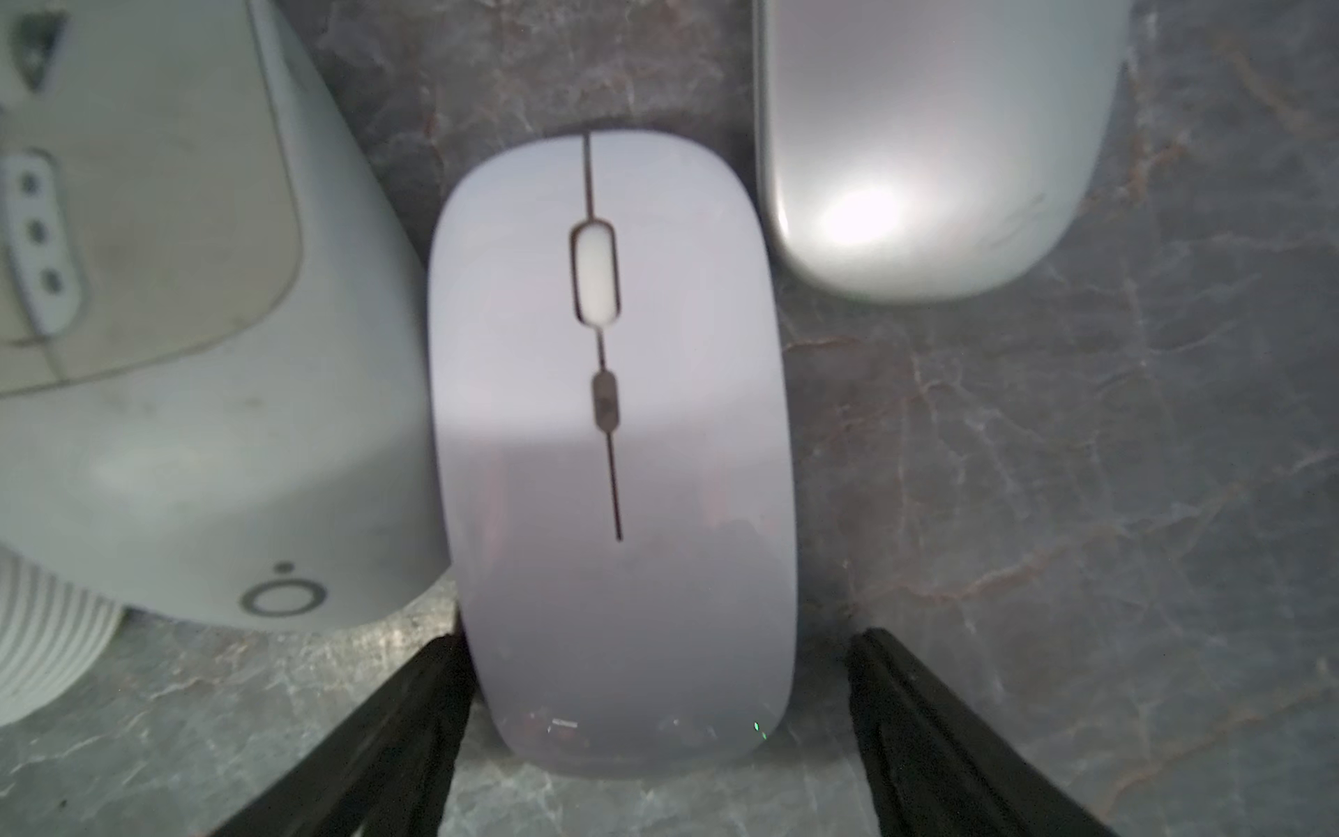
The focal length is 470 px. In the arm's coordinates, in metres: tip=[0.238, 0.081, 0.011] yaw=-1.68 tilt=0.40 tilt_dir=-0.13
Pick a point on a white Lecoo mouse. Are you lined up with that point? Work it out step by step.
White Lecoo mouse: at (607, 347)
Where the gripper would land: (662, 672)
Error right in the image ≈ -0.010 m
Error up in the image ≈ 0.060 m
Image right, in the arm's axes = (cos(yaw), sin(yaw)) = (cos(-1.68), sin(-1.68)) = (-0.109, -0.994)
Image up, in the arm's axes = (-sin(yaw), cos(yaw)) = (0.994, -0.109)
Move = error right × image right + error up × image up = -0.010 × (-0.109, -0.994) + 0.060 × (0.994, -0.109) = (0.061, 0.003) m
New position = tip + move = (0.238, 0.081) + (0.061, 0.003) = (0.299, 0.084) m
Length of the move = √(0.061² + 0.003²) = 0.061 m
Lined up (within 0.02 m)? 0.061 ≥ 0.02, so no
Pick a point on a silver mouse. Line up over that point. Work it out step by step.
Silver mouse: at (932, 109)
Where the gripper would land: (662, 672)
Error right in the image ≈ 0.042 m
Error up in the image ≈ 0.096 m
Image right, in the arm's axes = (cos(yaw), sin(yaw)) = (cos(-1.68), sin(-1.68)) = (-0.109, -0.994)
Image up, in the arm's axes = (-sin(yaw), cos(yaw)) = (0.994, -0.109)
Move = error right × image right + error up × image up = 0.042 × (-0.109, -0.994) + 0.096 × (0.994, -0.109) = (0.091, -0.052) m
New position = tip + move = (0.238, 0.081) + (0.091, -0.052) = (0.329, 0.029) m
Length of the move = √(0.091² + (-0.052)²) = 0.105 m
Lined up before the move (within 0.02 m)? 0.105 ≥ 0.02, so no
